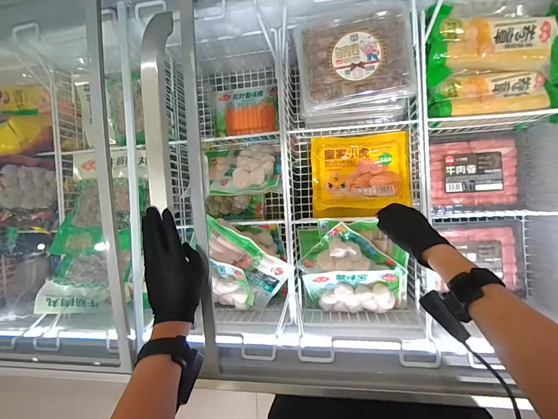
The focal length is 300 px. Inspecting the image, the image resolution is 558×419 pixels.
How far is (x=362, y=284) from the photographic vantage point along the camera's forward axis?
2.047 ft

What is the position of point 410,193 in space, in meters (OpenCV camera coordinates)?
(0.291, -0.034, 0.662)

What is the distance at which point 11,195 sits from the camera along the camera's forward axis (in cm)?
67.7

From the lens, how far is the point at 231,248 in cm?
65.2

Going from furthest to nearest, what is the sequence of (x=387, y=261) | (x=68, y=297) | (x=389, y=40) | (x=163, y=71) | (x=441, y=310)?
(x=68, y=297)
(x=387, y=261)
(x=389, y=40)
(x=163, y=71)
(x=441, y=310)

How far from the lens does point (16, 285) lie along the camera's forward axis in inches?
32.25

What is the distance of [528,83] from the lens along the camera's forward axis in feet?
1.893

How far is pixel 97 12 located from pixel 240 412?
1852 mm

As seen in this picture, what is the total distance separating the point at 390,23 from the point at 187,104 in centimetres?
40.4

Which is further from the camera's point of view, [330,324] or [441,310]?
[330,324]

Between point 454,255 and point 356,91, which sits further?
point 356,91

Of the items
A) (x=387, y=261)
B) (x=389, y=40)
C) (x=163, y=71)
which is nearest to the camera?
(x=163, y=71)

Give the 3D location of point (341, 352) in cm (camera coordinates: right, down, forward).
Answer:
(10.9, 24.8, 52.1)

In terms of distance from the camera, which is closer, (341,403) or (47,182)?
(341,403)

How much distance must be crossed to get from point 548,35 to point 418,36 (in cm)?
22.1

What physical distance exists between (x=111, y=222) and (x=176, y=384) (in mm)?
291

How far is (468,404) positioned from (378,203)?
37.8cm

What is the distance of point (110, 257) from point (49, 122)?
1.466ft

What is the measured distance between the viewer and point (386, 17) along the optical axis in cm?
55.6

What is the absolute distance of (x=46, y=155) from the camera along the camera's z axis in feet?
2.367

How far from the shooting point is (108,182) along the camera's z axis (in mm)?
512

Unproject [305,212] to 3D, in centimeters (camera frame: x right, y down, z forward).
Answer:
(7.0, 0.8, 78.9)

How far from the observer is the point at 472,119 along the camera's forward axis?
1.975 ft
